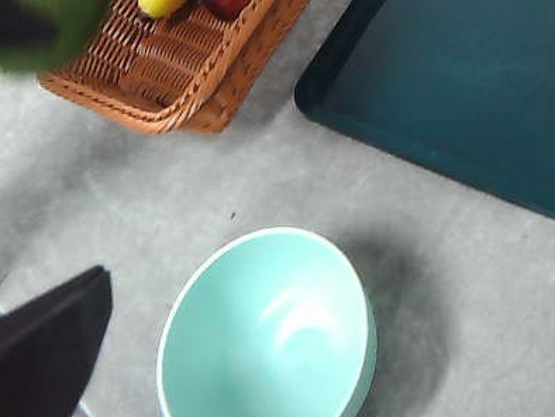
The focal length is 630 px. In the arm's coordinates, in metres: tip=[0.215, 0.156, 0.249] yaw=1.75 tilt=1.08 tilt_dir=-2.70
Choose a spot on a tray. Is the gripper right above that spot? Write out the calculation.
Tray: at (545, 92)
Where the gripper would land: below the image
Offset right in the image ≈ 0.032 m
Offset up in the image ≈ 0.199 m
Image right, in the arm's axes = (cos(yaw), sin(yaw)) = (cos(1.75), sin(1.75)) = (-0.178, 0.984)
Image up, in the arm's axes = (-sin(yaw), cos(yaw)) = (-0.984, -0.178)
Move = offset right * image right + offset up * image up = 0.032 * (-0.178, 0.984) + 0.199 * (-0.984, -0.178) = (-0.202, -0.004) m
Target = tip + move = (0.215, 0.156) + (-0.202, -0.004) = (0.013, 0.152) m
Length of the move = sqrt((-0.202)^2 + (-0.004)^2) = 0.202 m
Lined up (within 0.02 m)? 0.202 >= 0.02, so no
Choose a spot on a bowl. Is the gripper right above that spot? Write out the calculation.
Bowl: at (266, 348)
Where the gripper would land: below the image
Offset right in the image ≈ -0.155 m
Offset up in the image ≈ 0.073 m
Image right, in the arm's axes = (cos(yaw), sin(yaw)) = (cos(1.75), sin(1.75)) = (-0.178, 0.984)
Image up, in the arm's axes = (-sin(yaw), cos(yaw)) = (-0.984, -0.178)
Move = offset right * image right + offset up * image up = -0.155 * (-0.178, 0.984) + 0.073 * (-0.984, -0.178) = (-0.044, -0.166) m
Target = tip + move = (0.215, 0.156) + (-0.044, -0.166) = (0.171, -0.010) m
Length of the move = sqrt((-0.044)^2 + (-0.166)^2) = 0.172 m
Lined up (within 0.02 m)? 0.172 >= 0.02, so no
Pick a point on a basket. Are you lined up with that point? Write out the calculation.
Basket: at (252, 38)
Where the gripper would land: below the image
Offset right in the image ≈ -0.153 m
Offset up in the image ≈ 0.280 m
Image right, in the arm's axes = (cos(yaw), sin(yaw)) = (cos(1.75), sin(1.75)) = (-0.178, 0.984)
Image up, in the arm's axes = (-sin(yaw), cos(yaw)) = (-0.984, -0.178)
Move = offset right * image right + offset up * image up = -0.153 * (-0.178, 0.984) + 0.280 * (-0.984, -0.178) = (-0.248, -0.200) m
Target = tip + move = (0.215, 0.156) + (-0.248, -0.200) = (-0.033, -0.044) m
Length of the move = sqrt((-0.248)^2 + (-0.200)^2) = 0.319 m
Lined up (within 0.02 m)? 0.319 >= 0.02, so no
